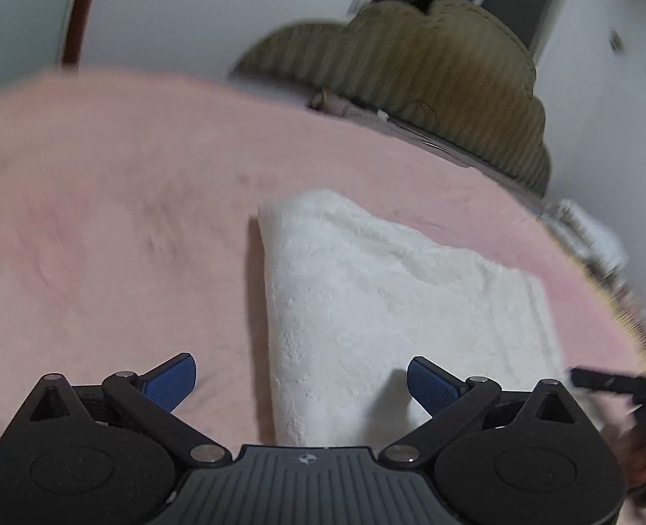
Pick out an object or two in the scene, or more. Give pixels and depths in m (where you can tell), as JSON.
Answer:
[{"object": "pants", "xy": [381, 301]}, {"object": "olive padded headboard", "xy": [421, 52], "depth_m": 1.353}]

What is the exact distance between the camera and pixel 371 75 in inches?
55.23

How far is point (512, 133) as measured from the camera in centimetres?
172.6

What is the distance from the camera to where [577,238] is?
947 millimetres

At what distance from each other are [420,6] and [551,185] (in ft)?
5.362

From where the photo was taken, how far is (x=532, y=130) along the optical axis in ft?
5.693

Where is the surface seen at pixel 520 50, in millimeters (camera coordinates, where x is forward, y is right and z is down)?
(1390, 1139, -1231)

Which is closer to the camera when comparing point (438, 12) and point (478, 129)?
point (438, 12)

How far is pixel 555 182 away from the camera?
81.32 inches

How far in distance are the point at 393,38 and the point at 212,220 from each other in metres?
1.539

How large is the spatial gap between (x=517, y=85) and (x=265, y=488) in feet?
7.112

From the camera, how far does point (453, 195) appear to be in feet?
1.840

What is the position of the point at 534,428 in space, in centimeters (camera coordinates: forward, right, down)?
(5.9, 4.9, 3.7)

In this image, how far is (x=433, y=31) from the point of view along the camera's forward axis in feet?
4.230

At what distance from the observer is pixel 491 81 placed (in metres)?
1.490

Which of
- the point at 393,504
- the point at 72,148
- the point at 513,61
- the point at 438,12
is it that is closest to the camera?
the point at 393,504

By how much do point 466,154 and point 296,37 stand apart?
111.0 cm

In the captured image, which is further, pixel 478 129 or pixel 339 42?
pixel 478 129
